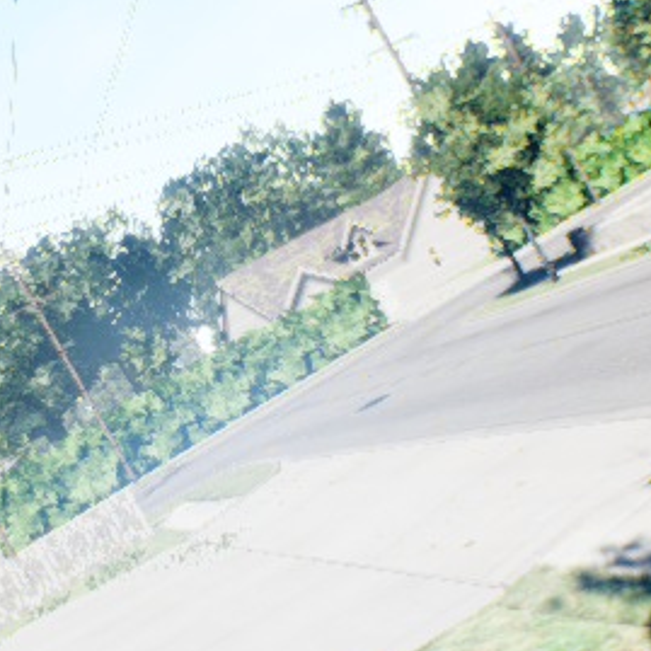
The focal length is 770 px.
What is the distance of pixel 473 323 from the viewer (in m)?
25.5

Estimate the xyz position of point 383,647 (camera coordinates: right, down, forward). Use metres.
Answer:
(0.44, 2.73, 6.59)

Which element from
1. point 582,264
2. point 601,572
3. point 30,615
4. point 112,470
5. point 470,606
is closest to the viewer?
point 601,572

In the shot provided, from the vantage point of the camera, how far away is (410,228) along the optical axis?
5569 centimetres

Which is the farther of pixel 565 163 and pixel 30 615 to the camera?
pixel 565 163

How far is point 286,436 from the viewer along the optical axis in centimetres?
2256

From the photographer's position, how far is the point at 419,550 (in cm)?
866

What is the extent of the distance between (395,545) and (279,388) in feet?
96.0

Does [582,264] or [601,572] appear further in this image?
[582,264]

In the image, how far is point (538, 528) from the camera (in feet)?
25.1

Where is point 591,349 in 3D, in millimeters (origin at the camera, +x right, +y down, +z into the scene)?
(4197, 454, 13910)

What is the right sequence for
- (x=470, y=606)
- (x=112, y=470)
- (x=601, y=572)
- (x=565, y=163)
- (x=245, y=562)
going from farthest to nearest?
(x=565, y=163), (x=112, y=470), (x=245, y=562), (x=470, y=606), (x=601, y=572)

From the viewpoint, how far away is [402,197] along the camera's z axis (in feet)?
188

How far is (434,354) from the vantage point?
23.3m

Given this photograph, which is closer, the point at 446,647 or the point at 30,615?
the point at 446,647

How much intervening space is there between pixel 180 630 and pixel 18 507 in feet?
80.9

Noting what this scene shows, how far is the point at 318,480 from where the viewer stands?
47.6ft

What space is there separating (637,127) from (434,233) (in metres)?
13.1

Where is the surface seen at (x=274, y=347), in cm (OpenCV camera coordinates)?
(-278, 113, 3839)

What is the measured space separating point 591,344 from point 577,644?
9.24 meters

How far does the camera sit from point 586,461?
8.82 metres

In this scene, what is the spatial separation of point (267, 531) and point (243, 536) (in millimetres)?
780

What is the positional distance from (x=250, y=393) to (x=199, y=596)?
91.6 ft
